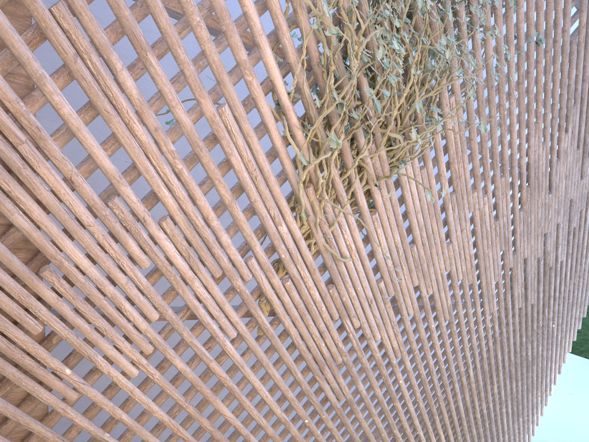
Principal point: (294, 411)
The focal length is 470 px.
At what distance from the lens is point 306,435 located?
2230 millimetres

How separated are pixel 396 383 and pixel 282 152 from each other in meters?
1.44

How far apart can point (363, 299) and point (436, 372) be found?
1.10 metres

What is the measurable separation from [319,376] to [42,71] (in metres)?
1.32

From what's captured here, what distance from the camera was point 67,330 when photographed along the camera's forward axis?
1.21m

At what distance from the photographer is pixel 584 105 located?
2.63 metres

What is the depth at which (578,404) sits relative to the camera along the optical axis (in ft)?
24.0

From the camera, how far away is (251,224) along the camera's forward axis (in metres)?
3.06

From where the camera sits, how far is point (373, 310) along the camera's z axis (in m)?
2.07

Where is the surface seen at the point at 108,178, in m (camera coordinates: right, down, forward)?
(-0.45, -0.56, 1.14)

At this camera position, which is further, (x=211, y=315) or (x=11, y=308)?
(x=211, y=315)

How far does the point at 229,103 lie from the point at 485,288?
75.8 inches

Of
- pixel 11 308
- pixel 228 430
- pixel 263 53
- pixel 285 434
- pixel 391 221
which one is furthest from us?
pixel 228 430

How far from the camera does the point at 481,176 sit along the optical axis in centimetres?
234

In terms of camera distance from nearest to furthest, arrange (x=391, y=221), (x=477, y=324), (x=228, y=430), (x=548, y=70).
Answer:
(x=391, y=221) → (x=548, y=70) → (x=477, y=324) → (x=228, y=430)

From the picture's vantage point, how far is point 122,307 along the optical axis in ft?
4.20

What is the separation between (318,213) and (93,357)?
34.3 inches

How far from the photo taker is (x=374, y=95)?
1539 mm

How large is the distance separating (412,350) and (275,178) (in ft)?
4.22

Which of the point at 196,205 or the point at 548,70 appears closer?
the point at 196,205

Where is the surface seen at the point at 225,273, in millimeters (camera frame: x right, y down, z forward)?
(-214, -430, 1474)

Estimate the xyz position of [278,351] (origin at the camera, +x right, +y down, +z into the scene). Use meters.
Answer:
(-0.06, -0.22, 1.77)

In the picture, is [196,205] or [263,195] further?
[263,195]
